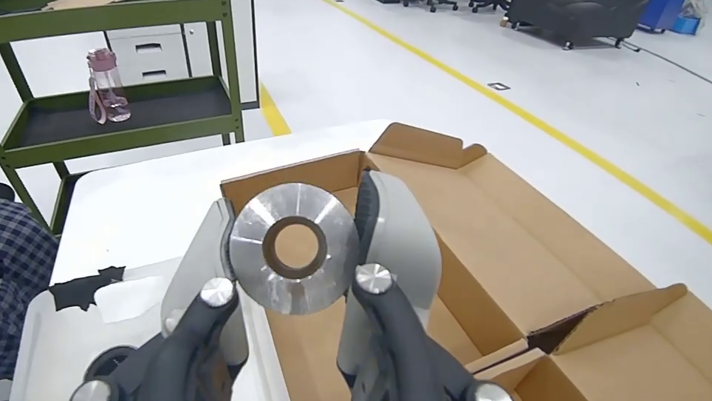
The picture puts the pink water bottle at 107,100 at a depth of 1.071 meters.
